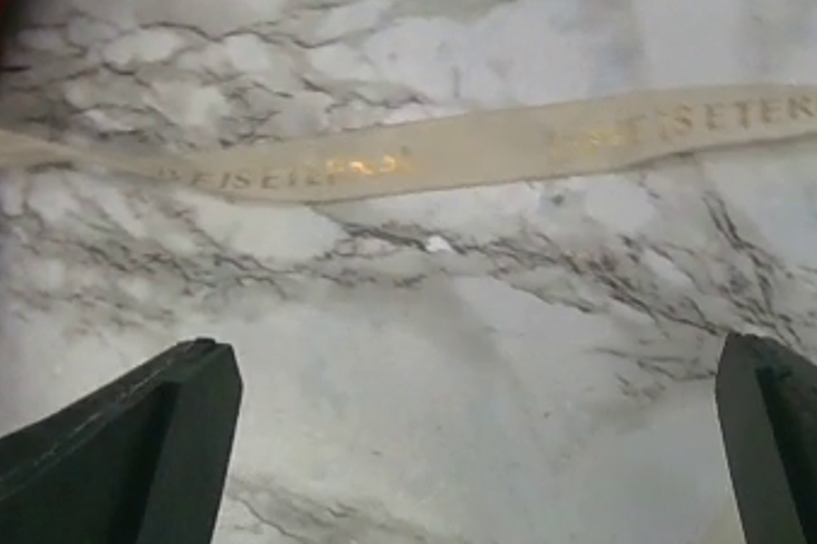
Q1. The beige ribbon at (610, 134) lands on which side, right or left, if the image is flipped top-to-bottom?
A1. right

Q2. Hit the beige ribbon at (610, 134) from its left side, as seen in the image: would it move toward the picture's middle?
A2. no

